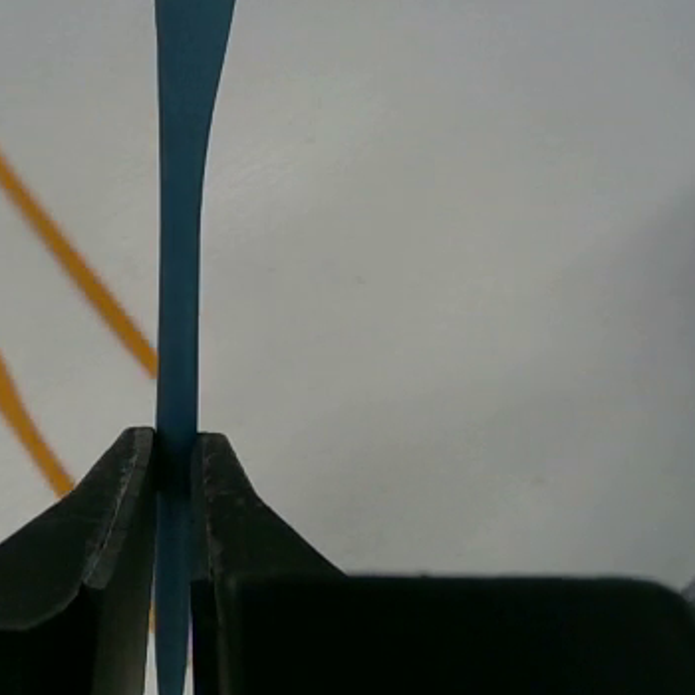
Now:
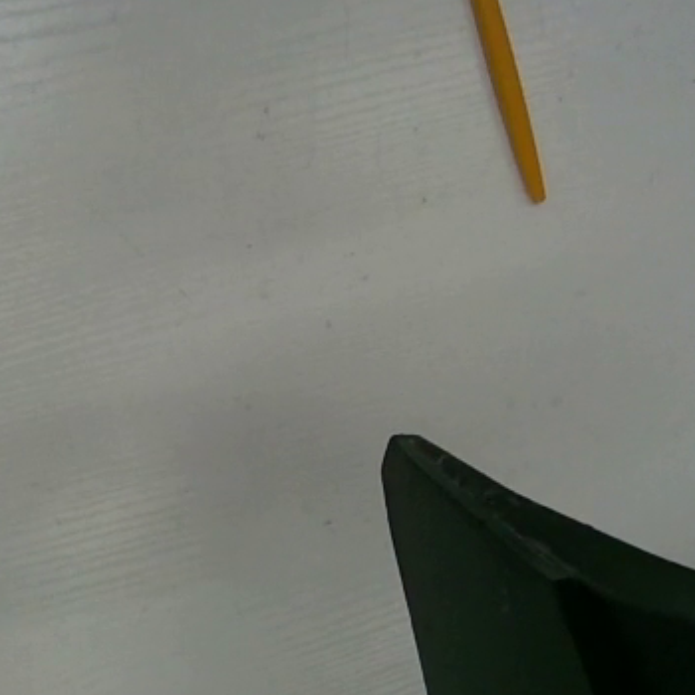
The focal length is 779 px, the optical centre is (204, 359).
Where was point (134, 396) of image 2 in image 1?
out of view
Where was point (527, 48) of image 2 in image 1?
[129, 291]
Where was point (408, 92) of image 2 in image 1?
[44, 355]
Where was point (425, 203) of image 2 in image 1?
[91, 433]
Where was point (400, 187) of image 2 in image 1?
[65, 429]
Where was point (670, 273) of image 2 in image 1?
[317, 415]
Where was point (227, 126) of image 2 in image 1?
out of view
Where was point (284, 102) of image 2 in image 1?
out of view
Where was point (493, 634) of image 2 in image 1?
on the gripper
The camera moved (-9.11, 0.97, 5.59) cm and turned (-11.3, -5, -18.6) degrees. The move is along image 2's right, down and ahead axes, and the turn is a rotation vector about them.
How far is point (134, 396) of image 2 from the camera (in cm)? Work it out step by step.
Same point in image 1: out of view, so can't triangulate
Depth: about 26.3 cm
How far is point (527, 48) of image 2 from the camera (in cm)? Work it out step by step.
Same point in image 1: (129, 291)
Lens distortion: small
Without the rotation = (129, 291) rotated by (11.3, 5, 18.6) degrees = (247, 124)
Shift in x = 247 - 527 = -280 px
Pixels from centre = 247 - 204 = 43 px
Depth = (focal length * move right - pixels from centre * move ahead) / shift = (779 * (-9.11) - 43 * 5.59) / (-280) = (-7096.69 - 240.37) / (-280) = -7337.06 / (-280) = 26.2 cm
